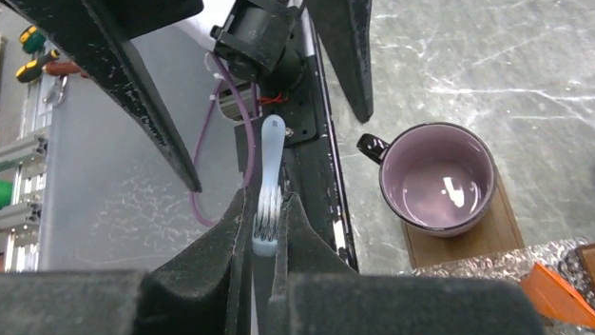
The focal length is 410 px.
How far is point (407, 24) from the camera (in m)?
0.505
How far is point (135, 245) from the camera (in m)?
0.574
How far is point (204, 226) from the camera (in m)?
0.534
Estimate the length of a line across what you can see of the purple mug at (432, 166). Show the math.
True span ≈ 9.3 cm
Edges: (412, 128), (466, 230)
Span in pixels = √((466 - 412)² + (230 - 128)²) = 115 px
